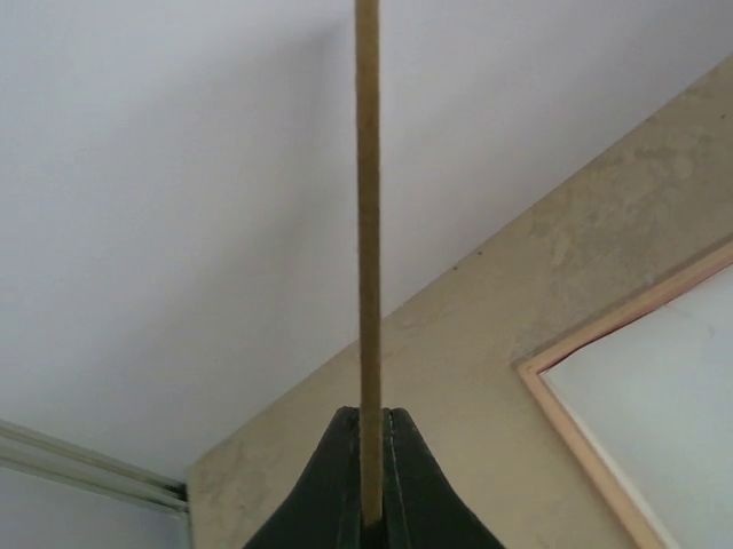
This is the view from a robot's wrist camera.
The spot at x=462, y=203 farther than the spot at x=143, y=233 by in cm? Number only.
14.1

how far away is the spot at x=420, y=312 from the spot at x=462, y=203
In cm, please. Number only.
15.5

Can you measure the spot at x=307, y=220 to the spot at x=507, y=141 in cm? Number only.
26.4

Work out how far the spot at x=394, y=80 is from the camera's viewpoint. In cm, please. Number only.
44.4

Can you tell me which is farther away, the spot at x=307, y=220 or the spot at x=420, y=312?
spot at x=420, y=312

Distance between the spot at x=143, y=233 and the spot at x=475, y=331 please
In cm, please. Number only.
38.3

